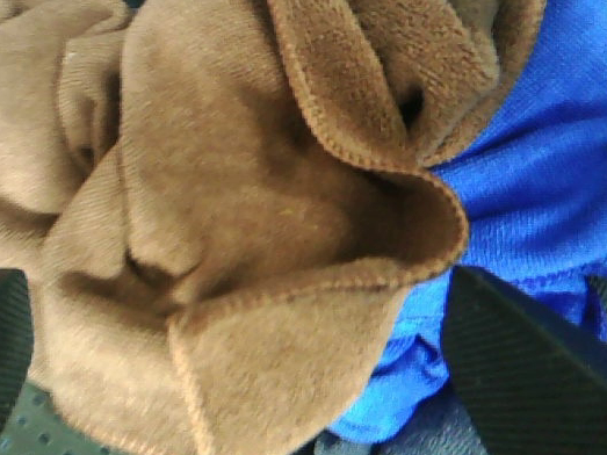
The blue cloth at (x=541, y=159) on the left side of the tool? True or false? False
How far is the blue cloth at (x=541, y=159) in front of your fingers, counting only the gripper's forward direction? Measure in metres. 0.045 m
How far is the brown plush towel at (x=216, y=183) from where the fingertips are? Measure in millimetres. 52 mm
